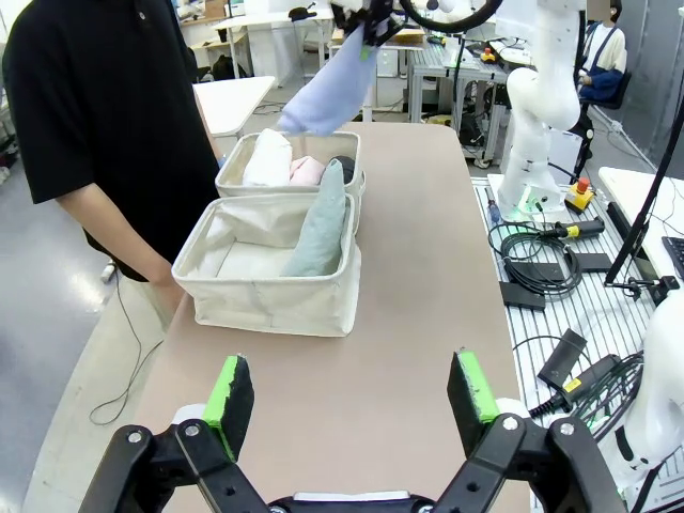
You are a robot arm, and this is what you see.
Input: Give me the depth of the stop button at pixel [583, 193].
Output: 1.01 metres
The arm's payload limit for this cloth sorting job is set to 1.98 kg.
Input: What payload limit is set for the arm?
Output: The arm's payload limit is set to 1.98 kg.
Input: Which object has the greater depth, the spot at [42, 241] or the spot at [504, 204]?
Output: the spot at [42, 241]
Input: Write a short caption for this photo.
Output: Robot sorting cloths into fabric bins
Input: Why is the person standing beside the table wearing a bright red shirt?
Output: The shirt is black, not red.
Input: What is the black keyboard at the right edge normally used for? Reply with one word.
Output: Typing
